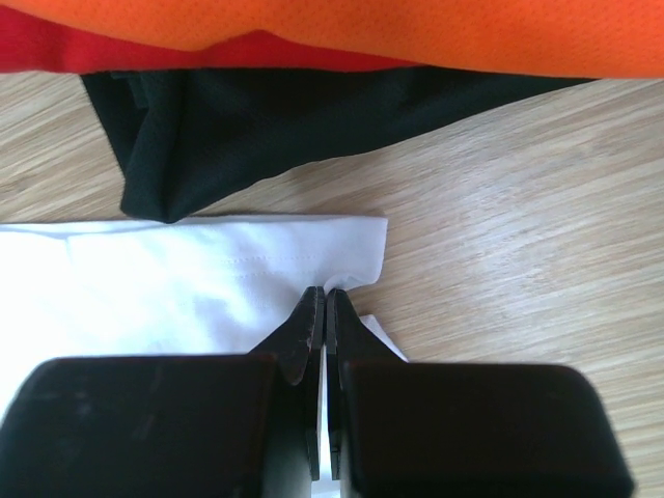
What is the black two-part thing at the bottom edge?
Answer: The gripper's fingers
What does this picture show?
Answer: A black gripper pinches a white cloth on a light wood-grain surface, with orange, red and dark fabric nearby.
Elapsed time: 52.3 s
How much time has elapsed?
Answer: The elapsed time is 52.3 s.
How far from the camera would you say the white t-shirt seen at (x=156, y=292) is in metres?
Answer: It's about 0.160 metres away.
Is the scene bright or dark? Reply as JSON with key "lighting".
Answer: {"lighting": "bright"}
